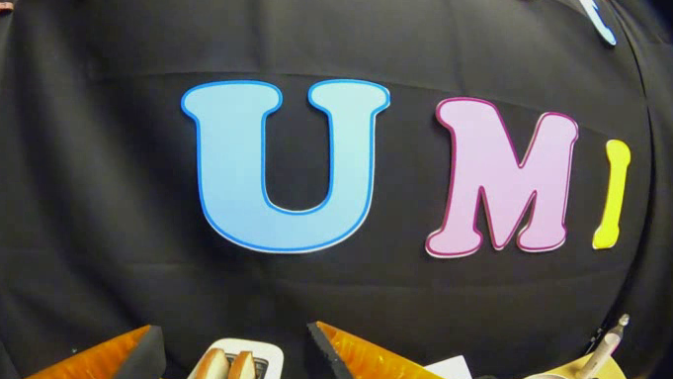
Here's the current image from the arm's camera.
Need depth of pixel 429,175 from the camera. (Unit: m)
0.515 metres
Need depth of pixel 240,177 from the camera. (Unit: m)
0.478 metres
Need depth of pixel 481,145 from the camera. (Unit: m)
0.515 metres
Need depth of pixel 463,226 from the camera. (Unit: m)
0.529 metres
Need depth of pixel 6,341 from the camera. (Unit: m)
0.333 metres
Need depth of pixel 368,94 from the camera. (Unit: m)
0.490 metres
